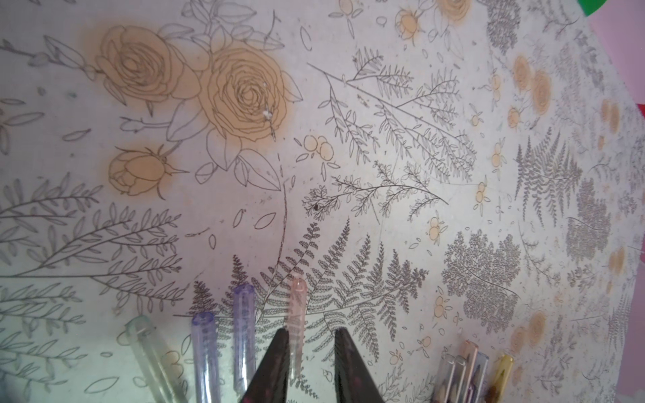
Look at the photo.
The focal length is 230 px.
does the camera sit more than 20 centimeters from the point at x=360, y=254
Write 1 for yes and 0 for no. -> 0
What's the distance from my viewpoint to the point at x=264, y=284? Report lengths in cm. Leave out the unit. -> 11.7
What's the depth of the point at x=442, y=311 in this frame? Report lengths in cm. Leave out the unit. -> 17.9
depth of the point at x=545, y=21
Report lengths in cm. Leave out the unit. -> 21.6
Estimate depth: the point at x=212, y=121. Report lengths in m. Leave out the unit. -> 0.103
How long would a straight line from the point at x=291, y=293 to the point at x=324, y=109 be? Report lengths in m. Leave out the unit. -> 0.097
